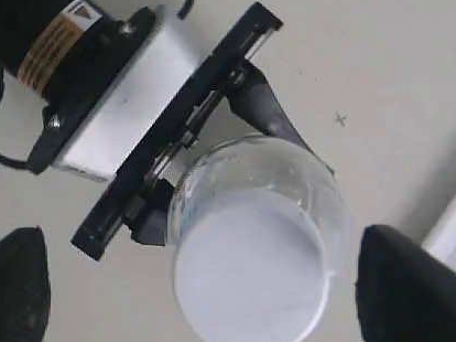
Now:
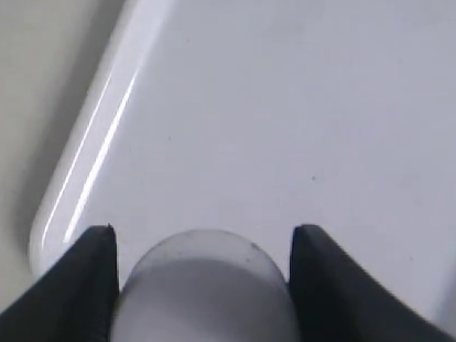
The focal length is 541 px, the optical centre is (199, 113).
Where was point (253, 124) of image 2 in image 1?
out of view
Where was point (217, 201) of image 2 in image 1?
out of view
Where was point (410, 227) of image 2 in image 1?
out of view
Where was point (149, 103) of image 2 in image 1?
out of view
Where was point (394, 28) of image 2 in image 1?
out of view
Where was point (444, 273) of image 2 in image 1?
out of view
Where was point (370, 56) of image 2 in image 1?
out of view
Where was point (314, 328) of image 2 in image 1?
on the gripper
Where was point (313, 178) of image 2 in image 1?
out of view
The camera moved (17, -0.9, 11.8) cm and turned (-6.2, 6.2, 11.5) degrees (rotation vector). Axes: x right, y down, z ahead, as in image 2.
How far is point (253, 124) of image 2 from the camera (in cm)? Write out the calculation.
Match in image 1: out of view, so can't triangulate
Estimated depth ≈ 24.2 cm
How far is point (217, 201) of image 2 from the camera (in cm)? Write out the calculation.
Match in image 1: out of view, so can't triangulate
Estimated depth ≈ 24.2 cm
